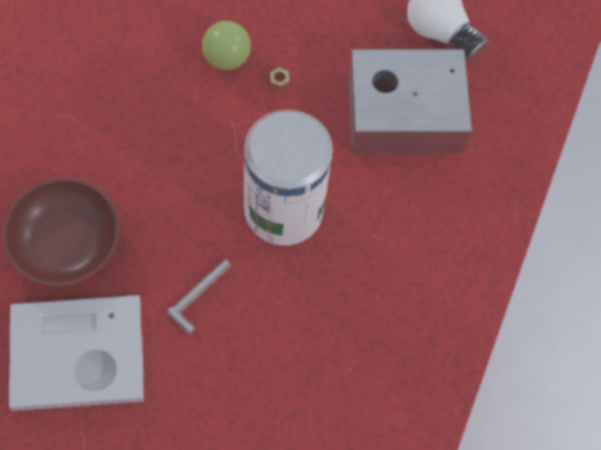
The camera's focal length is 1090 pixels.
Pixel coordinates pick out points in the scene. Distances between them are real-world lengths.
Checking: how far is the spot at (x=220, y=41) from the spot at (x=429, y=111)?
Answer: 19.0 cm
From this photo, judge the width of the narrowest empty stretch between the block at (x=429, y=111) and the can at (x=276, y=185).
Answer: 4.8 cm
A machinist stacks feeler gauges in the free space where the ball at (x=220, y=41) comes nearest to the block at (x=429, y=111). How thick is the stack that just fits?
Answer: 8.9 cm
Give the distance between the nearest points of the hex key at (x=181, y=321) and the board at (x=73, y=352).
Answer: 2.2 cm
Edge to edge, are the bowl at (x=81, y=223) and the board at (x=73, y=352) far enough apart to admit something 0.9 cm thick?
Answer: yep
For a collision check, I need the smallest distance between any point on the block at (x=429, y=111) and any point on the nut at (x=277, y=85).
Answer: 5.4 cm
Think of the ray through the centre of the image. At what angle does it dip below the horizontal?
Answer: 67°
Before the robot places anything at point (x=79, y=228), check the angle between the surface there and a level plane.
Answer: 0°
